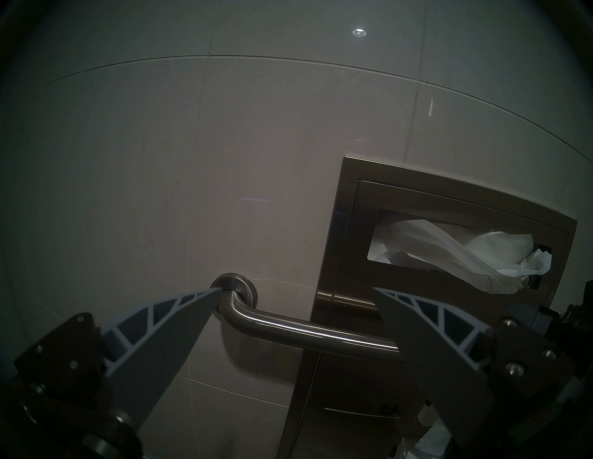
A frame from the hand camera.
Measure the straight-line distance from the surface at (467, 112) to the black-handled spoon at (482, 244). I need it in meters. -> no black-handled spoon visible
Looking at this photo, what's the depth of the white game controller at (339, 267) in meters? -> no white game controller in this image
is there a grab bar here
True or false? -> true
